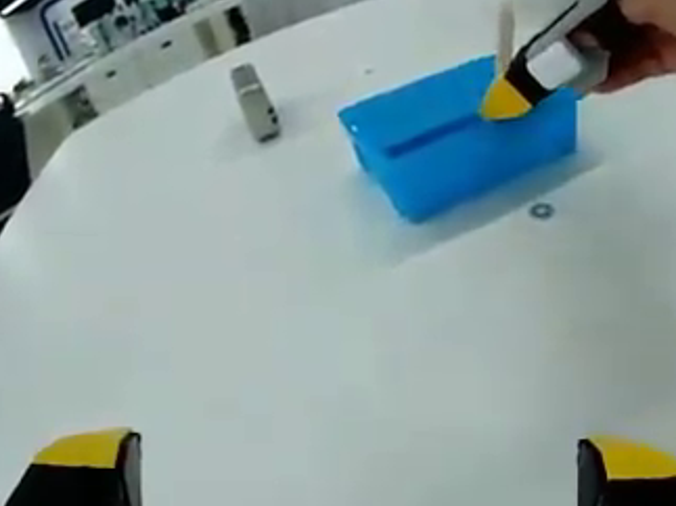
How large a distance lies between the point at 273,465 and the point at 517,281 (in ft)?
0.56

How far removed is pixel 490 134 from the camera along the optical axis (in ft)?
0.92

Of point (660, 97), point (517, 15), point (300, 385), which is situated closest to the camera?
point (300, 385)

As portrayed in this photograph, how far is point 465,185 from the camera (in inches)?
11.77

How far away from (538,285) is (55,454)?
242 millimetres

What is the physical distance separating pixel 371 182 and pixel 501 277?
0.15m

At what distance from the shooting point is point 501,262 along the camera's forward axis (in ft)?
0.85

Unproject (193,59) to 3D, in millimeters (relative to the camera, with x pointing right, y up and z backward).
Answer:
(-867, 1123, -2326)

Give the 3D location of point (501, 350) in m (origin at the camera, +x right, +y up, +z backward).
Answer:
(0.084, -0.052, -0.216)

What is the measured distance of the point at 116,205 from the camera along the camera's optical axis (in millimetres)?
514

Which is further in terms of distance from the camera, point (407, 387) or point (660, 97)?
point (660, 97)

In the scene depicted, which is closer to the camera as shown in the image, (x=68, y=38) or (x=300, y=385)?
(x=300, y=385)

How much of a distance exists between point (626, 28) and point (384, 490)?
0.877 feet

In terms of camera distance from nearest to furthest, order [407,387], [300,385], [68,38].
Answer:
[407,387], [300,385], [68,38]

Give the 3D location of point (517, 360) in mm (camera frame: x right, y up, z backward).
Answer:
(91, -56, -208)

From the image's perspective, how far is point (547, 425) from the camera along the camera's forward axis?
0.18 m

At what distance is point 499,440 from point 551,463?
0.03m

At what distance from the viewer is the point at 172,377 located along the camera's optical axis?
0.27 meters

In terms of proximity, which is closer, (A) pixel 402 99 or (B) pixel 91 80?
(A) pixel 402 99

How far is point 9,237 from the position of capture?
1.979 ft

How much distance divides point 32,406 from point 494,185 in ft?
1.36

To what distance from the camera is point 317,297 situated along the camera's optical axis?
288 millimetres

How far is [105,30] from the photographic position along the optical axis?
4.14 metres
